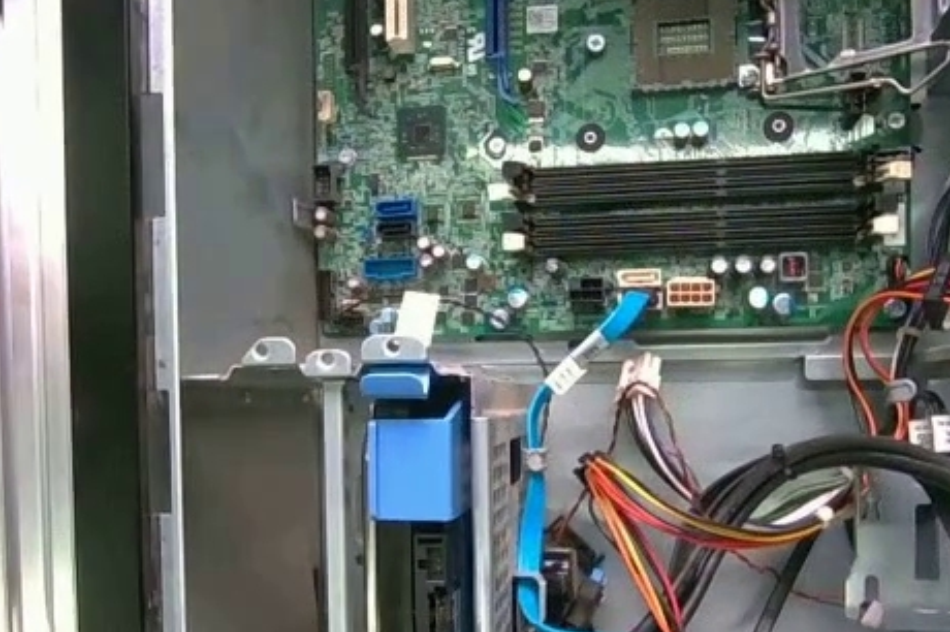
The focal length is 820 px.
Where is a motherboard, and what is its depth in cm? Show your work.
Location: (556, 124)
Edge pixels: (317, 127), (913, 127)
Span in the image = 913 - 317 = 596 px
Actual span ≈ 24.6 cm
Depth = focal length × actual span / span in the image = 820 × 24.6 / 596 = 33.8 cm
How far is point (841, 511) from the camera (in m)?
0.289
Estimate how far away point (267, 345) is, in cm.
21.6
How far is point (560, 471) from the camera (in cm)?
35.3
